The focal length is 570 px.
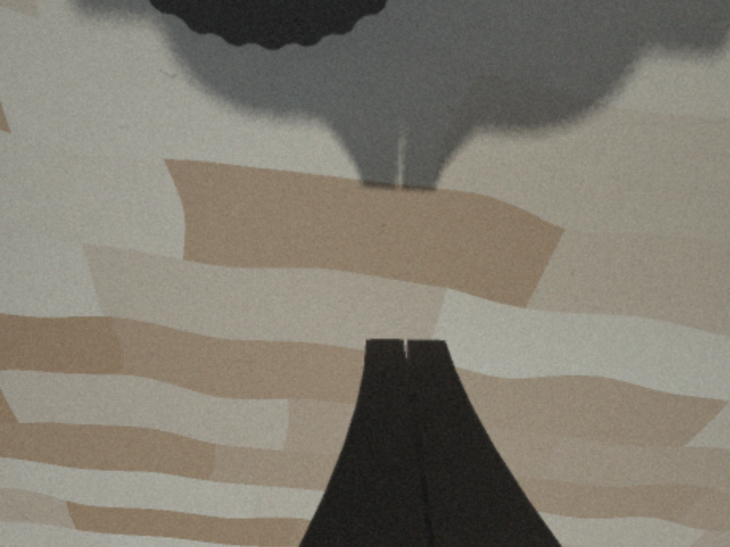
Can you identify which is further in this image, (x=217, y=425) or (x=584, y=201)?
(x=217, y=425)

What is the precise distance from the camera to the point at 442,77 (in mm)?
99

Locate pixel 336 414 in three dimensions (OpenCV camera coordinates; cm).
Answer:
(-0.8, 4.1, 16.6)

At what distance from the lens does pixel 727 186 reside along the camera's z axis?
0.366 ft

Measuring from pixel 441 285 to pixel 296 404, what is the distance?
6.1cm

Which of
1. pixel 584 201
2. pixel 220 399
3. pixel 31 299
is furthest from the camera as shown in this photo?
pixel 220 399

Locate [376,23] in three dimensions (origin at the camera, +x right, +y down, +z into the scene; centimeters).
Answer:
(0.2, -4.1, 9.3)

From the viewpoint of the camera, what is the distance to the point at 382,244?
4.87 inches

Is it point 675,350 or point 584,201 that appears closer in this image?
point 584,201

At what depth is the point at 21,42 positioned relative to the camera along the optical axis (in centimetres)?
9.7

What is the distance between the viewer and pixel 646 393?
0.510 feet

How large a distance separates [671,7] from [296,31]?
0.06 meters

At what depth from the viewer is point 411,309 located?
13.7 centimetres

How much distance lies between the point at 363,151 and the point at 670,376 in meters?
0.10

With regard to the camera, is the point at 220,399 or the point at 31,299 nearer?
the point at 31,299

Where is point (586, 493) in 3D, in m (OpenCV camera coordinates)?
(0.075, 0.075, 0.193)

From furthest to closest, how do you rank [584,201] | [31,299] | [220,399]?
[220,399] > [31,299] > [584,201]

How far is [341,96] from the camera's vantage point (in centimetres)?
10.2

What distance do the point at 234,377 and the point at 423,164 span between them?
0.08 meters

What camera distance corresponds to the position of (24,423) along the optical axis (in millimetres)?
175

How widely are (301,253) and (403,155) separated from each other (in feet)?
0.11

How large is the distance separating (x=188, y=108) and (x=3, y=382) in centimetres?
10.9

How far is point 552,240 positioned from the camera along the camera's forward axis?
122 millimetres
